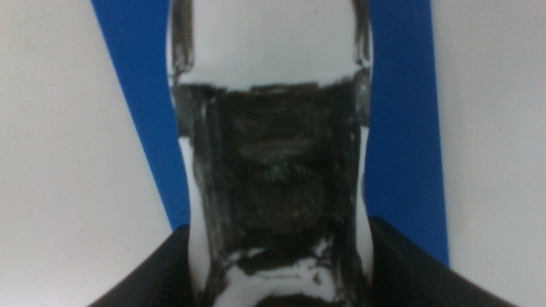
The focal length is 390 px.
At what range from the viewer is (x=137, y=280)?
0.082m

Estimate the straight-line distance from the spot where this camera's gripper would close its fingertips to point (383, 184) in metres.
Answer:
0.040

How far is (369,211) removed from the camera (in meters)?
0.137

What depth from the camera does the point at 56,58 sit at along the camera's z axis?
0.108 m

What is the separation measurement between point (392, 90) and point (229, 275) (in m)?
0.077

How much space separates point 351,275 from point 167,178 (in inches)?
2.68

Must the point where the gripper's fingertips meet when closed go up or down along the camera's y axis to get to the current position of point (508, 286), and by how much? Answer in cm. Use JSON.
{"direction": "down", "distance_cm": 2.2}

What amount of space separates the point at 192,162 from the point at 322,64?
0.118ft

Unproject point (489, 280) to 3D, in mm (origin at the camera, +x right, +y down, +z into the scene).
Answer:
(81, 48, 148)

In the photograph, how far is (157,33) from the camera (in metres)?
0.108

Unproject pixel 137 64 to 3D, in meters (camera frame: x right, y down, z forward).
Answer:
(-0.040, -0.026, 0.110)

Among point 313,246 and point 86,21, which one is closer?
point 313,246

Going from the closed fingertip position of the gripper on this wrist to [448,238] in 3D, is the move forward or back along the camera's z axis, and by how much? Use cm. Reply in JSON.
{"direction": "forward", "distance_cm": 2.3}

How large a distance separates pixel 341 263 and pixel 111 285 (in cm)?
9.5

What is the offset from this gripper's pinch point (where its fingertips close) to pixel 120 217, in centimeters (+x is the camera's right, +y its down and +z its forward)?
(-5.5, -0.8, 0.9)

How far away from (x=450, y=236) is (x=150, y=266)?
0.345 ft

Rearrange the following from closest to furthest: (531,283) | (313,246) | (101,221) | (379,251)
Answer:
1. (313,246)
2. (379,251)
3. (101,221)
4. (531,283)

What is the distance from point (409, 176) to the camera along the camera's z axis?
0.433 feet

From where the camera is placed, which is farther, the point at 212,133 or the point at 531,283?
the point at 531,283

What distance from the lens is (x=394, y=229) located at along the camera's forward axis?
0.352 feet

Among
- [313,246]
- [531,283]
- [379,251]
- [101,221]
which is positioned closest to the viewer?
[313,246]

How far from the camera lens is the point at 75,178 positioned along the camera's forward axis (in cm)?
12.2

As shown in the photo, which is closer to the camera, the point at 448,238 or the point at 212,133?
the point at 212,133

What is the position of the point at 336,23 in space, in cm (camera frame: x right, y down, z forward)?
(1.2, -2.8, 8.1)

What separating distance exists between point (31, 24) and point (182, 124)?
0.177 feet

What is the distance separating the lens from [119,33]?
0.107m

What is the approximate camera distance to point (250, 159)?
0.079m
